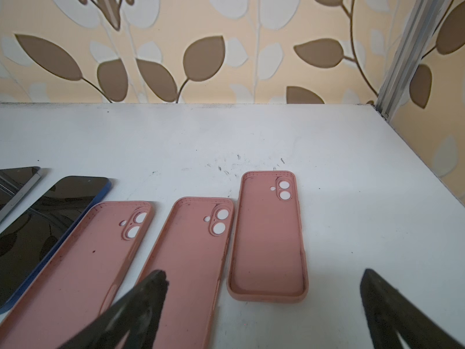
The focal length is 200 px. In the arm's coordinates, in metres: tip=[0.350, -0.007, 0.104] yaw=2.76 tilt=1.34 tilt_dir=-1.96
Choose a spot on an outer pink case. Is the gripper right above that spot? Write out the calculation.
Outer pink case: pixel (267, 236)
Spot straight below the gripper: (257, 336)
Offset right in the image ≈ 0.011 m
Offset up in the image ≈ 0.080 m
Image right, in the arm's axes = (cos(yaw), sin(yaw)) = (cos(2.76), sin(2.76)) = (-0.928, 0.372)
Image up, in the arm's axes = (-sin(yaw), cos(yaw)) = (-0.372, -0.928)
Move = offset right · image right + offset up · image up = 0.011 · (-0.928, 0.372) + 0.080 · (-0.372, -0.928) = (-0.040, -0.070) m
Target = tip + move = (0.350, -0.007) + (-0.040, -0.070) = (0.310, -0.077) m
Length of the move = √((-0.040)² + (-0.070)²) = 0.081 m
Lined up (within 0.02 m)? 0.081 ≥ 0.02, so no
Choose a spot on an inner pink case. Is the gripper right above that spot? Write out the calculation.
Inner pink case: pixel (66, 262)
Spot straight below the gripper: (257, 336)
Offset right in the image ≈ -0.191 m
Offset up in the image ≈ 0.056 m
Image right, in the arm's axes = (cos(yaw), sin(yaw)) = (cos(2.76), sin(2.76)) = (-0.928, 0.372)
Image up, in the arm's axes = (-sin(yaw), cos(yaw)) = (-0.372, -0.928)
Move = offset right · image right + offset up · image up = -0.191 · (-0.928, 0.372) + 0.056 · (-0.372, -0.928) = (0.156, -0.123) m
Target = tip + move = (0.350, -0.007) + (0.156, -0.123) = (0.506, -0.130) m
Length of the move = √(0.156² + (-0.123)²) = 0.199 m
Lined up (within 0.02 m)? 0.199 ≥ 0.02, so no
